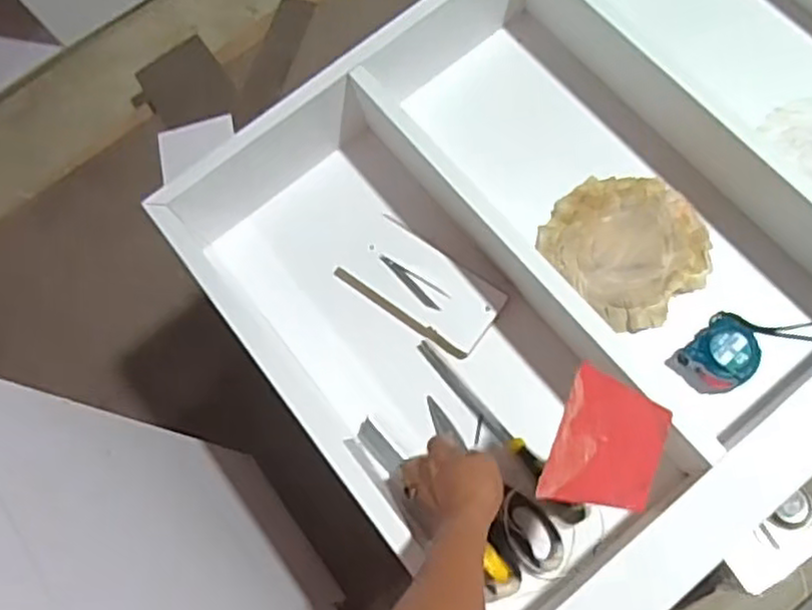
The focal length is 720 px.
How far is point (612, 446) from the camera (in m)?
0.56
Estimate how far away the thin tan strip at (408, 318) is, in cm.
82.5
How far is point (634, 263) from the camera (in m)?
0.80
